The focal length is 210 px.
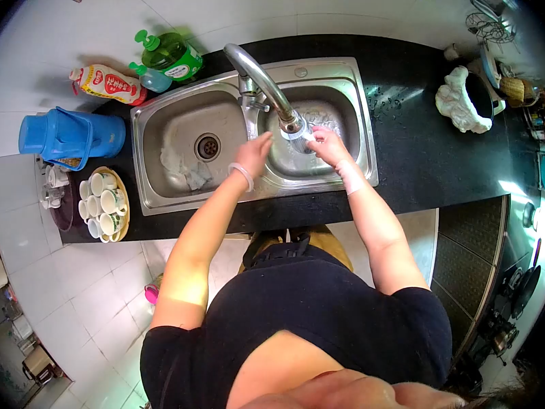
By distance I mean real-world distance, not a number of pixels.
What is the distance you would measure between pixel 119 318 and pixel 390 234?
1731 mm

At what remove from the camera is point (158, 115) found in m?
0.641

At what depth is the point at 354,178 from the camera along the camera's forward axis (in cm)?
38.7

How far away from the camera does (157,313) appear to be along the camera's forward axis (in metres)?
0.228

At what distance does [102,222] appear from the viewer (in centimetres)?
57.8

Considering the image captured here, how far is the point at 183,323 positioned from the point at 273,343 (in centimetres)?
11.8

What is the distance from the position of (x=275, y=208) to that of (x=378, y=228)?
0.292 meters

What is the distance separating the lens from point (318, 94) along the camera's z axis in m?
0.604

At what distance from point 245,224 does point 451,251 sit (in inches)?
57.14

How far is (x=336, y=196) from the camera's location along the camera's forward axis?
558 mm

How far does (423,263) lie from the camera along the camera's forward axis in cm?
131.0

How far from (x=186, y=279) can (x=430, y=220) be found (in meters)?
1.580

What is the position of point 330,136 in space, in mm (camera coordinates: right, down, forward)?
(123, -145, 417)

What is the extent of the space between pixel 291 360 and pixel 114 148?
2.589 feet

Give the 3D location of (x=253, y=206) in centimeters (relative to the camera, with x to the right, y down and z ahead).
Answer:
(-5.3, 0.7, 57.5)

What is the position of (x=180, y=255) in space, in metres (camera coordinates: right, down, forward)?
(-0.154, 0.085, 0.321)

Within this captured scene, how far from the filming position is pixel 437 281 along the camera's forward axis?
1184 mm

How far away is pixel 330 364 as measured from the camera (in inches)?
6.11
